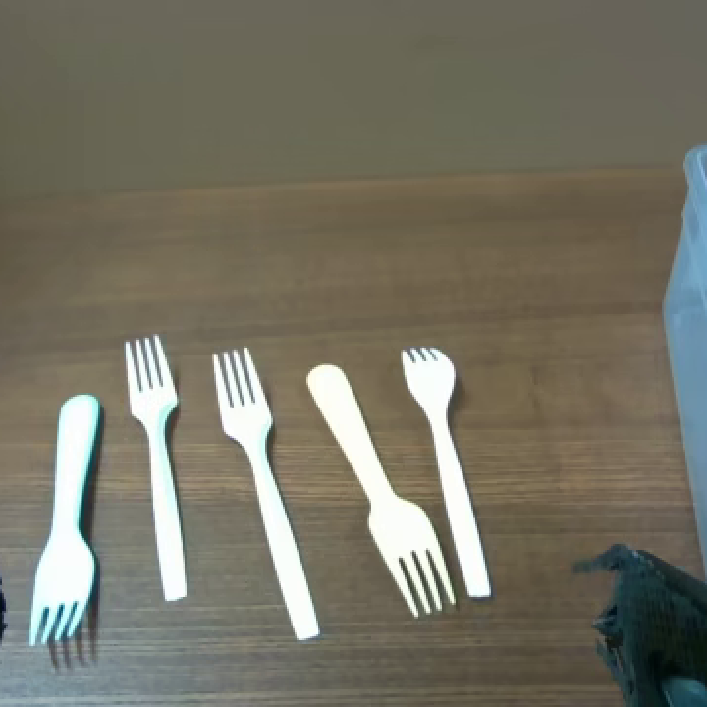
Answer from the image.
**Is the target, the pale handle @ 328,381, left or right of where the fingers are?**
Right

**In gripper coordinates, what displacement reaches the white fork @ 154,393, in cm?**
Left: 9.2 centimetres / down: 11.3 centimetres / forward: 25.6 centimetres

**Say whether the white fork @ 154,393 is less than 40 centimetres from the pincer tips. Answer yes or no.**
Yes

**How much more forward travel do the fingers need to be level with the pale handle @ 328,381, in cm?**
~25.5 centimetres

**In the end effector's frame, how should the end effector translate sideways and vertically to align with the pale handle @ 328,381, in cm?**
Right: 1.1 centimetres / down: 10.5 centimetres

